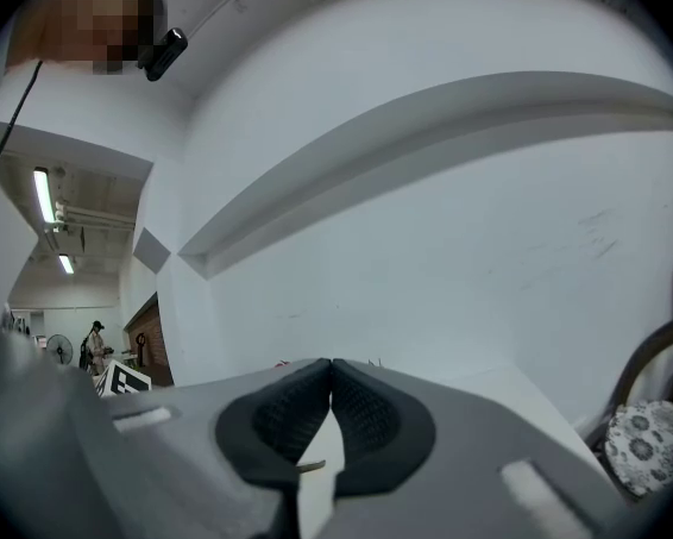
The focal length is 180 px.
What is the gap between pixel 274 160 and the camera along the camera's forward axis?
476mm

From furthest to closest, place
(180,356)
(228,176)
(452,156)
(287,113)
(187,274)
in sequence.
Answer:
(187,274) > (180,356) > (228,176) > (287,113) > (452,156)

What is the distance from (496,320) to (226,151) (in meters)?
1.104

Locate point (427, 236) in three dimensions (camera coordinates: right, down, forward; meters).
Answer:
(0.248, -0.091, 0.458)

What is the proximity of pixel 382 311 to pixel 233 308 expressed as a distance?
0.676 metres

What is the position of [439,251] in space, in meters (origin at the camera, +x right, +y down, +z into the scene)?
(0.275, -0.048, 0.443)

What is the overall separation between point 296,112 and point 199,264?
909 mm

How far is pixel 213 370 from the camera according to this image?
0.752 m

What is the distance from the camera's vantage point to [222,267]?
822mm

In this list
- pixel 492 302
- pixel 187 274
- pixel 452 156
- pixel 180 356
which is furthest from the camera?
pixel 187 274

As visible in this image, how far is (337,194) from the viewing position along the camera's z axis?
0.576 metres

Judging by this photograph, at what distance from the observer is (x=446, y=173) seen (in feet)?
1.436

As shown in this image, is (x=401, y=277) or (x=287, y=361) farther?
(x=287, y=361)

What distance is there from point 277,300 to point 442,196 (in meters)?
0.648

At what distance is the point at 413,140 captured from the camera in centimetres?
47.6

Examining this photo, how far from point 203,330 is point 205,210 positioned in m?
0.611

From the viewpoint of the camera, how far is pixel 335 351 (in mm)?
548

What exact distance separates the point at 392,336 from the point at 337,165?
566 mm

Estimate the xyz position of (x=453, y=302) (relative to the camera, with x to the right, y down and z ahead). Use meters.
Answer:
(0.307, 0.087, 0.421)

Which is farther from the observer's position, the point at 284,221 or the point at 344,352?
the point at 284,221

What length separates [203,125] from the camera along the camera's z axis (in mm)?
789

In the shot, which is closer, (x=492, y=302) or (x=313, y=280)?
(x=492, y=302)

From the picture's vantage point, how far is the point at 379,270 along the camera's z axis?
507 mm
